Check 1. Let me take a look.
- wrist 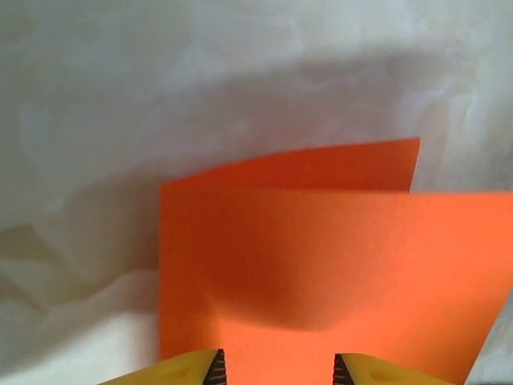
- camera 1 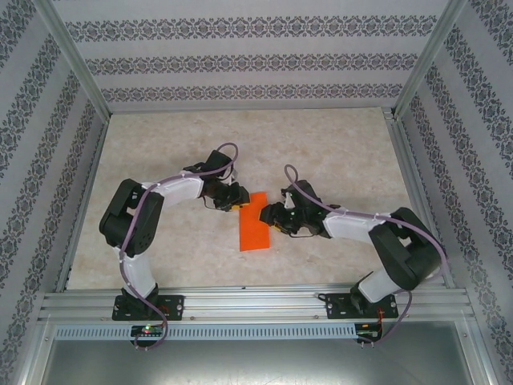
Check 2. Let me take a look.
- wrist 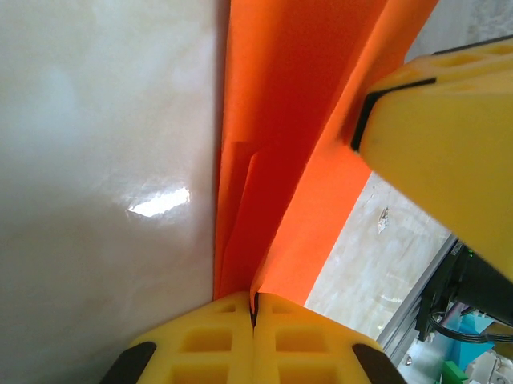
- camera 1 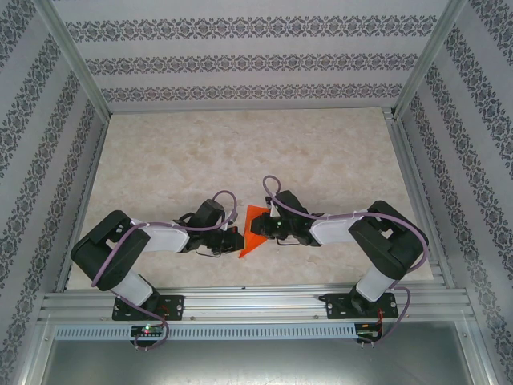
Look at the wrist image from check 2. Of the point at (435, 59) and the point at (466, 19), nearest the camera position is the point at (435, 59).
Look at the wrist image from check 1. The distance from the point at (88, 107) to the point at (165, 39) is 0.8 inches.
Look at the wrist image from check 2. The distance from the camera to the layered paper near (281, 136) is 3.0 inches.
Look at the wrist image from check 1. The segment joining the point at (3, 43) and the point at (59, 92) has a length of 0.4 inches.
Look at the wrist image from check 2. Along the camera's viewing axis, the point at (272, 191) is 3.1 inches out.
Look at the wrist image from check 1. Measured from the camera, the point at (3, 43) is 2.9 inches away.
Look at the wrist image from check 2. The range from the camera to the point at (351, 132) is 3.5 inches.
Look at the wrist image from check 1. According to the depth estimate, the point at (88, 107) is 3.3 inches from the camera.
